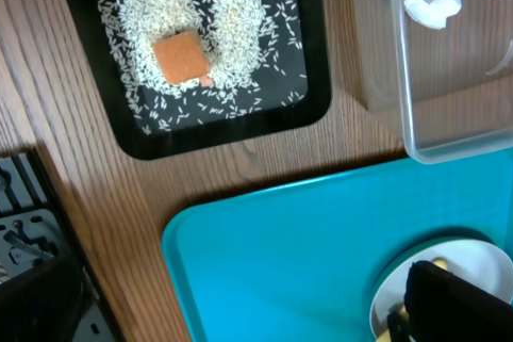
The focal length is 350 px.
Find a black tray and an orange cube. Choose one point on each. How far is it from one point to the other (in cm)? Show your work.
Black tray: at (163, 144), depth ≈ 32.5 cm
Orange cube: at (180, 54), depth ≈ 28.1 cm
Difference in the image plane ≈ 7.6 cm
Depth difference = 32.5 − 28.1 = 4.4 cm
Distance = √(difference in the image plane² + depth difference²) = √(7.6² + 4.4²) = 8.8 cm
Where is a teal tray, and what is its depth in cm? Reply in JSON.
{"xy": [279, 251], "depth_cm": 39.3}
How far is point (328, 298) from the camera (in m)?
0.42
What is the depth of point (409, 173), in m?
0.37
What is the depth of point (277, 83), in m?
0.32
